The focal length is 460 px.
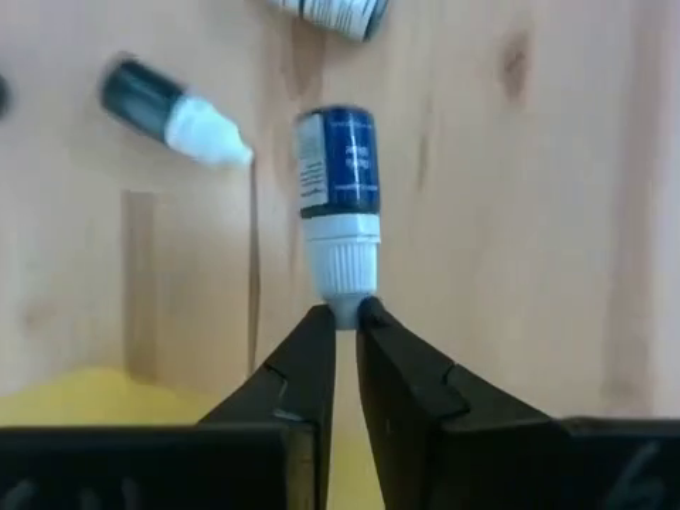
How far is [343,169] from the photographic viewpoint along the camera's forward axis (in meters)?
0.108

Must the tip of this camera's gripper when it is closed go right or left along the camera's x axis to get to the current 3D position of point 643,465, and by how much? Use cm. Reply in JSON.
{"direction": "right", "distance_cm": 2.1}

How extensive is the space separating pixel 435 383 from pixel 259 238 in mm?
95

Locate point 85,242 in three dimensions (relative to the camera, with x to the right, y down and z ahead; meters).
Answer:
(-0.087, -0.004, 0.152)

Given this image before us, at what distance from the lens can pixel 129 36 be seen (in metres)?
0.145

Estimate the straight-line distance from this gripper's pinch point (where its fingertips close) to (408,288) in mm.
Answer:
51

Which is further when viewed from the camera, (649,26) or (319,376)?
(649,26)

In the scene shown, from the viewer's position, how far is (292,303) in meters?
0.156

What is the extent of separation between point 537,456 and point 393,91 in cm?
12.7

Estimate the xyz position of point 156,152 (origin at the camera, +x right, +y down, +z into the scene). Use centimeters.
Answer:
(-6.1, -3.4, 14.9)

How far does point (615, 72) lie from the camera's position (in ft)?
0.494

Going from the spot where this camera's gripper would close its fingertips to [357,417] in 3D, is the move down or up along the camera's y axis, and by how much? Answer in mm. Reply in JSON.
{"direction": "down", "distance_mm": 39}

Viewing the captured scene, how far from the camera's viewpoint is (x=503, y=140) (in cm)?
15.2

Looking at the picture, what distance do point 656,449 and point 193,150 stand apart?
0.131 meters

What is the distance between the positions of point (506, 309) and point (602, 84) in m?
0.078

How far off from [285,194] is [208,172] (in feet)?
0.087

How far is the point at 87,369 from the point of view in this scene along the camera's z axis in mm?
157

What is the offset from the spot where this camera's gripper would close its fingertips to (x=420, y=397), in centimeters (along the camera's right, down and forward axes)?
(0.9, 0.3, -4.0)

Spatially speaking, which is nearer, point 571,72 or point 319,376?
point 319,376

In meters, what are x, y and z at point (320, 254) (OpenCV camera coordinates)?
(-0.004, 0.000, 0.103)

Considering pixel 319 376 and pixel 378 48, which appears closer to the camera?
pixel 319 376

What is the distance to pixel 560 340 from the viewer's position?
0.525 feet

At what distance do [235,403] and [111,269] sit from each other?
112 millimetres

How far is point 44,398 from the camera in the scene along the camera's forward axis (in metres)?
0.158

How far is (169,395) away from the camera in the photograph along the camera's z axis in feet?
0.521
